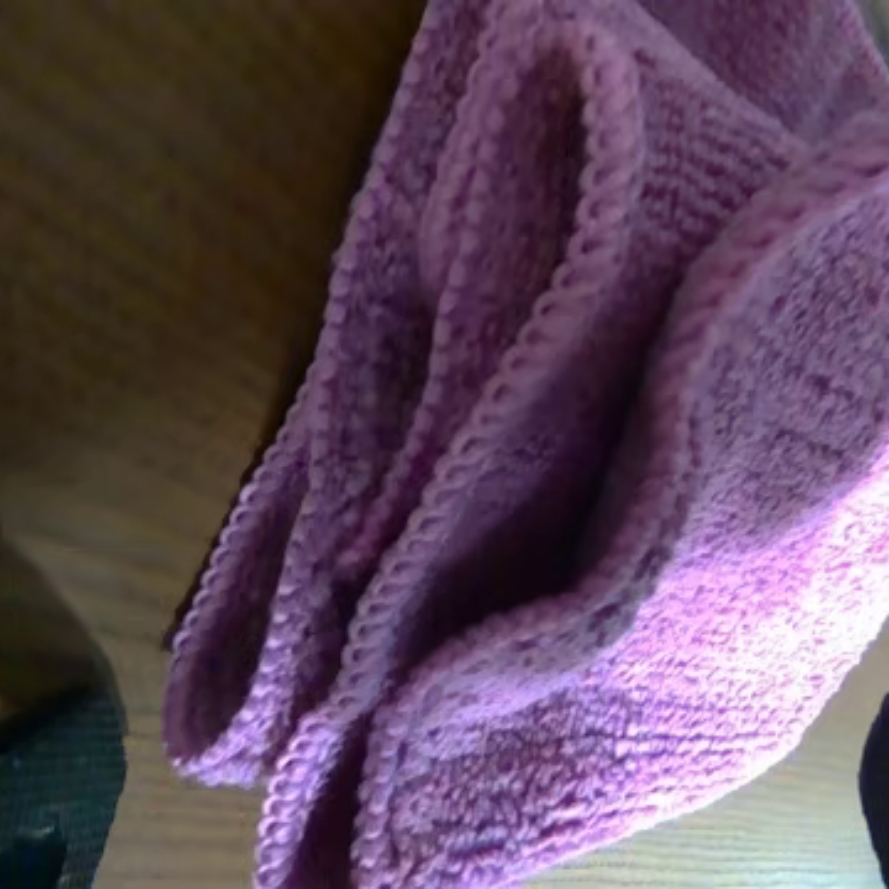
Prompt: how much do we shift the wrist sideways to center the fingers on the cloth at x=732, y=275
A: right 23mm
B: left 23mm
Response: A

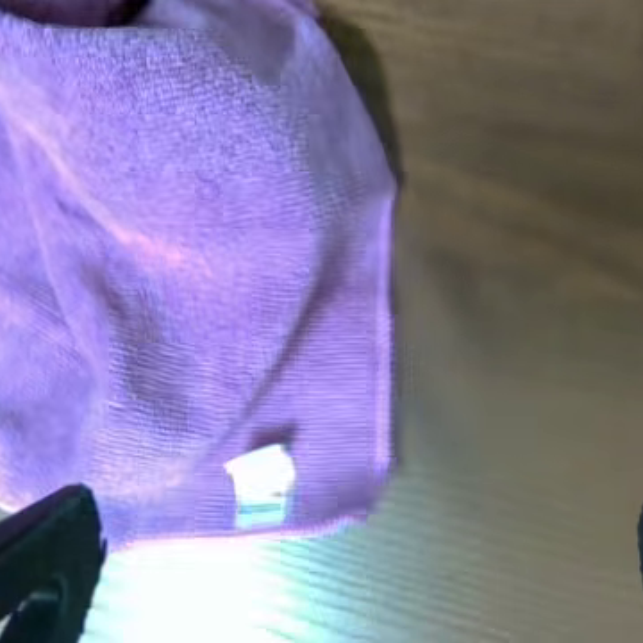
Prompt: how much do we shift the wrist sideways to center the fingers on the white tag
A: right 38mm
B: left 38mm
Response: B

